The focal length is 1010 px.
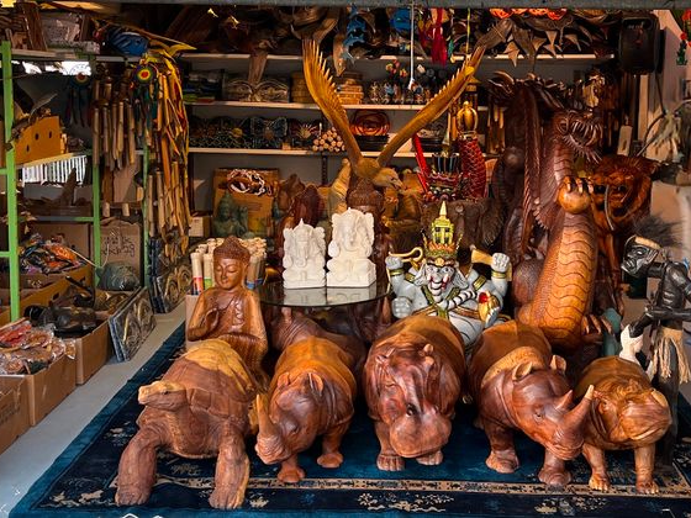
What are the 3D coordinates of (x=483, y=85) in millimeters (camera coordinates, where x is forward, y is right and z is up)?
(8873, 1218, 1536)

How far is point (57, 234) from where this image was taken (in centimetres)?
698

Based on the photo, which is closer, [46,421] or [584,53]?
[46,421]

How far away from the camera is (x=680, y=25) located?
7.04 meters

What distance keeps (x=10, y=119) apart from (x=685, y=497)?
3.77m

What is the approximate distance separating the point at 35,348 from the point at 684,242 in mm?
4139

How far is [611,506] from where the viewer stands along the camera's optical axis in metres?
3.74

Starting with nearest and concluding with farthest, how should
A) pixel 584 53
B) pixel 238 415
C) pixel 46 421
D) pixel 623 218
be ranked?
pixel 238 415 → pixel 46 421 → pixel 623 218 → pixel 584 53

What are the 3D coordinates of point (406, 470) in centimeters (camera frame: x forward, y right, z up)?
(410, 25, -86)

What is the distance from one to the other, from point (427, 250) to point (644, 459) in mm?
1675

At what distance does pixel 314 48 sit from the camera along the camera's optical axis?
657 cm

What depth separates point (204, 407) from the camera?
3840 millimetres

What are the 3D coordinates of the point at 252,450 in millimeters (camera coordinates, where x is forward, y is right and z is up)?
(4340, -397, -820)

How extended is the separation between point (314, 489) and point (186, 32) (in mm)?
5892

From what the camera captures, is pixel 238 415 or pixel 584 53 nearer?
pixel 238 415

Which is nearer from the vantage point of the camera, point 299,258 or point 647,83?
point 299,258

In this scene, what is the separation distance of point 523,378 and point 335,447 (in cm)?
85

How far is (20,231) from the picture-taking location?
6.82 metres

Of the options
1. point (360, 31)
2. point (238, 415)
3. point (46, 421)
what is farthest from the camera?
point (360, 31)

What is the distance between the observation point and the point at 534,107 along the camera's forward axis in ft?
19.7

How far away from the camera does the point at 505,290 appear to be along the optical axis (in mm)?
5163

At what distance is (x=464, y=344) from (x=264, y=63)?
480 centimetres

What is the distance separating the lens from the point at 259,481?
4.00 m
